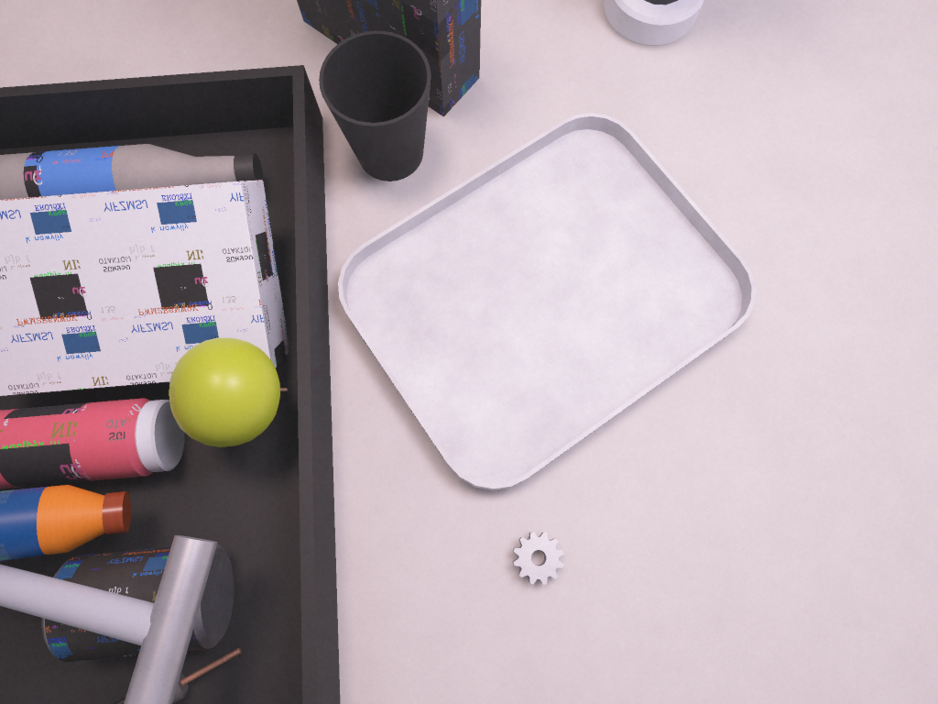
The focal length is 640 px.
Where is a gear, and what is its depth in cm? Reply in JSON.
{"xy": [545, 566], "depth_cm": 50.7}
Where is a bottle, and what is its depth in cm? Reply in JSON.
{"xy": [58, 519], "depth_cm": 44.5}
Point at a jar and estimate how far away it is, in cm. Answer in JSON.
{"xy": [88, 442], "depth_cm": 48.4}
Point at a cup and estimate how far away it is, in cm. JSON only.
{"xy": [377, 94], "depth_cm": 59.1}
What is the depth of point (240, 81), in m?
0.560
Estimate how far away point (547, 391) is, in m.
0.557
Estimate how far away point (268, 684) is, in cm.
49.5
